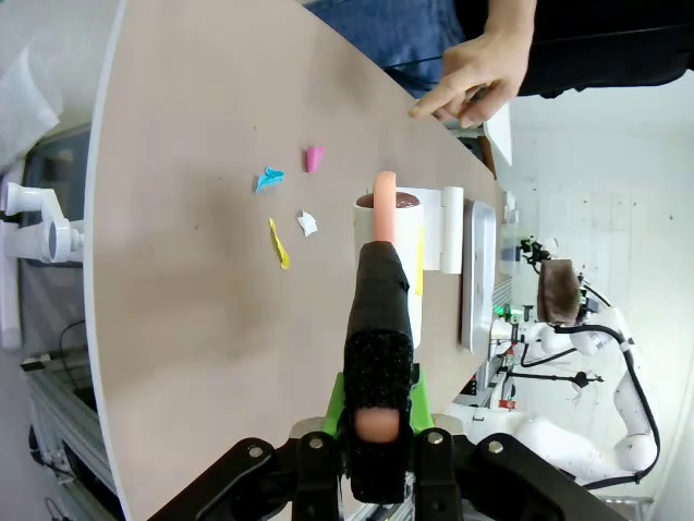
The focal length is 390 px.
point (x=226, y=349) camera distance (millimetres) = 278
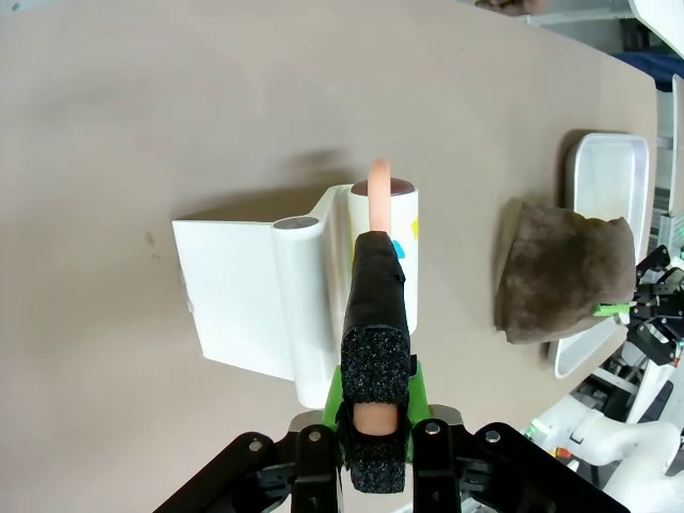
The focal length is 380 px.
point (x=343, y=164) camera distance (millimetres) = 277
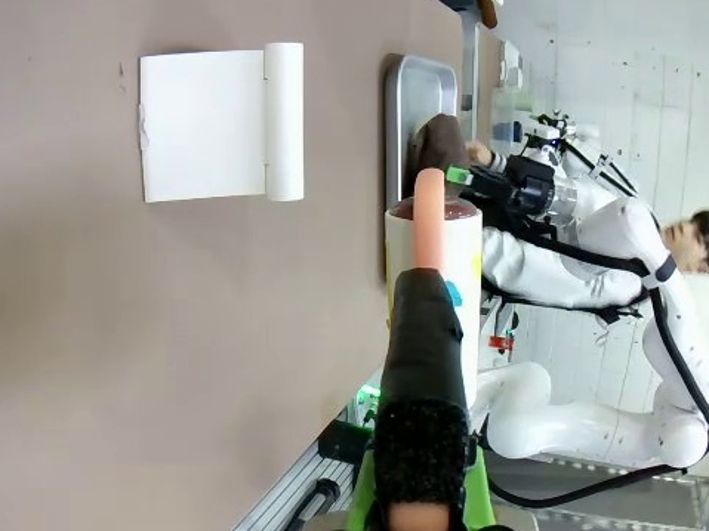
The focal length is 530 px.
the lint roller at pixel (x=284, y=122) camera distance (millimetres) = 348
